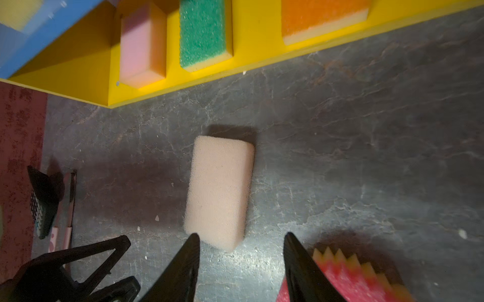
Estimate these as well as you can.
Depth of the white sponge at (222, 161) from the viewer? A rough figure will do. Reply in plain English.

19 centimeters.

Depth of the orange sponge at (311, 18) from the viewer? A rough figure will do. Reply in plain English.

15 centimeters.

What two moves in the plane perpendicular to the gripper's axis would put the TCP in line with the orange sponge at (311, 18)? A rough figure will do. Reply in plain English.

I'd say 7 centimeters to the right and 12 centimeters up.

Figure out whether the white sponge at (222, 161) lies left or right of the hand. Reply in plain English.

I'm going with left.

